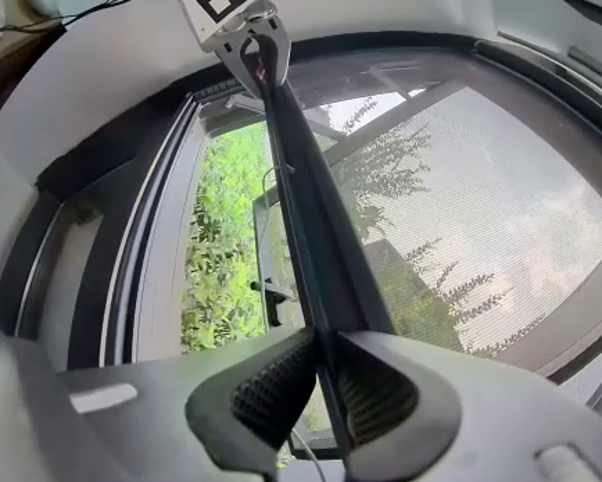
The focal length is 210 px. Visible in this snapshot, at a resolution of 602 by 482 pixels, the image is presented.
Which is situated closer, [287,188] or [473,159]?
[287,188]

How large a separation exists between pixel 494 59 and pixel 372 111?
0.359 m

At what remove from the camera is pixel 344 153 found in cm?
53.7

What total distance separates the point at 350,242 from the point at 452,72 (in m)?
0.644

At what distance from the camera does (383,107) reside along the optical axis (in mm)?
473

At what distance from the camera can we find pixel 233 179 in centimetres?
83.0

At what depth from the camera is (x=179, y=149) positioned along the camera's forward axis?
32.0 cm

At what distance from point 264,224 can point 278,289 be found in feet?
0.738

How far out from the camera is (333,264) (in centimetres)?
11.8

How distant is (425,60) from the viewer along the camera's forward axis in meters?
0.353

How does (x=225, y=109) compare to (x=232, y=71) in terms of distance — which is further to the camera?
(x=225, y=109)

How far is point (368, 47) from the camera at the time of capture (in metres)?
0.337

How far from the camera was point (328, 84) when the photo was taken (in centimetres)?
40.4

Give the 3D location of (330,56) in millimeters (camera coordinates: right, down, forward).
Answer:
(53, -388, 347)

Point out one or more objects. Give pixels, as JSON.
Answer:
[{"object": "thin cord", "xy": [323, 479]}]

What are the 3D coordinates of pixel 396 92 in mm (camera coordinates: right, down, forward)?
(243, -392, 441)

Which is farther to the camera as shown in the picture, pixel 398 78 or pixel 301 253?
pixel 398 78

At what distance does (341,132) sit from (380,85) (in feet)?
0.533
